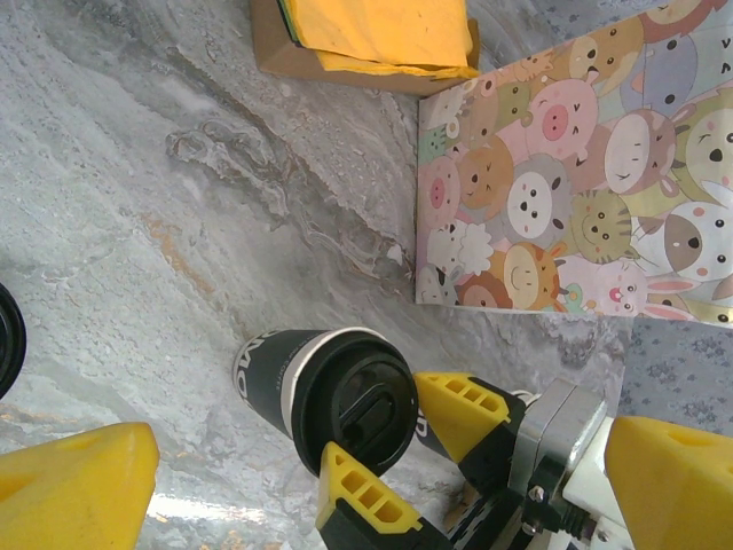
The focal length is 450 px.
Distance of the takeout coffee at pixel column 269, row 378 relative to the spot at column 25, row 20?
It comes to 25.5 cm.

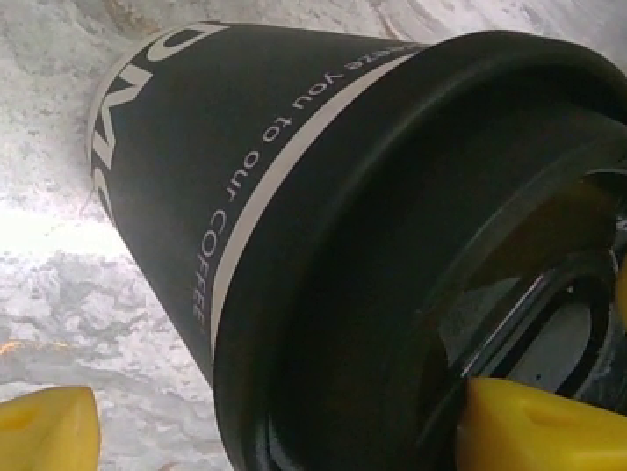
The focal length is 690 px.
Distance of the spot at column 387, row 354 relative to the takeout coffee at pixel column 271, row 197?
It comes to 2.5 cm.

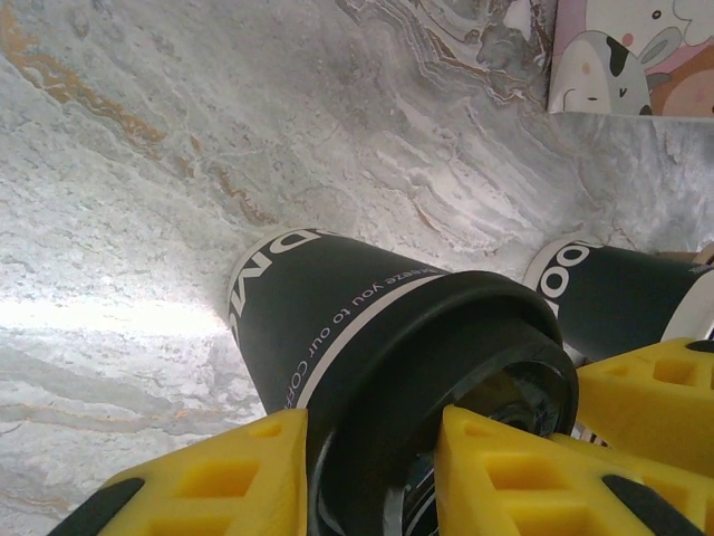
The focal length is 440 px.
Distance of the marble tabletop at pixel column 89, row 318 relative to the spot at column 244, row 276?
It comes to 5.9 cm.

